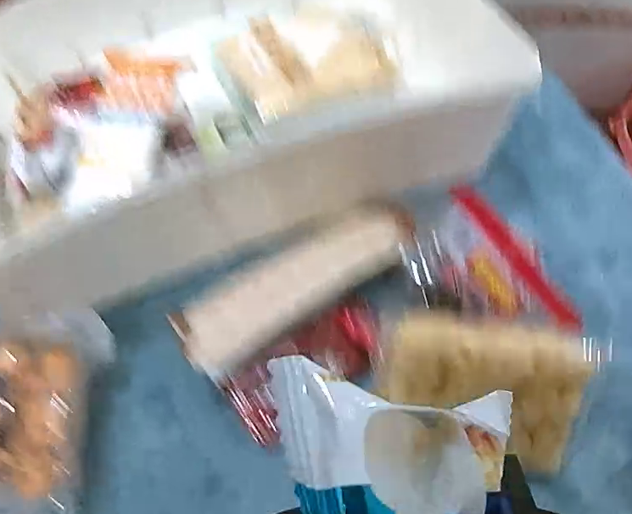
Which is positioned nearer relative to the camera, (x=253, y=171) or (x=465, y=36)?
(x=253, y=171)

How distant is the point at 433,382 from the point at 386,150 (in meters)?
0.129

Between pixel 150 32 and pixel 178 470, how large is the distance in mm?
334

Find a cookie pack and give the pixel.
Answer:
(8, 427)

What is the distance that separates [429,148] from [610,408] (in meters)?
0.167

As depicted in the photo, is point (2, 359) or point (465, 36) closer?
point (2, 359)

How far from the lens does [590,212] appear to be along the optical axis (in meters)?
0.285

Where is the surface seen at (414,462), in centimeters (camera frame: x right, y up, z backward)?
(1.7, -3.6, -8.5)

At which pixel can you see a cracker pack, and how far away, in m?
[494, 375], 0.180 m

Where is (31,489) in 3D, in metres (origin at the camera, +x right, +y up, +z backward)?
(-0.134, -0.096, -0.195)

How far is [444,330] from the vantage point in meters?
0.186

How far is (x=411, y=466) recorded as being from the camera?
3.34 inches

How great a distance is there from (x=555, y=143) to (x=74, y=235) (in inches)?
11.35

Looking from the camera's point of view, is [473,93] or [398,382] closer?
[398,382]

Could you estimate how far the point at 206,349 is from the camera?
8.75 inches

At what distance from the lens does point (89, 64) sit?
1.258 feet

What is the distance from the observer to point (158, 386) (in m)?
0.242

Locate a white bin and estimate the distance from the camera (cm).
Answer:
(247,206), 26.2 cm

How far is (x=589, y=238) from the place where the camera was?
0.275 metres

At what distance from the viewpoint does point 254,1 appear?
0.397m
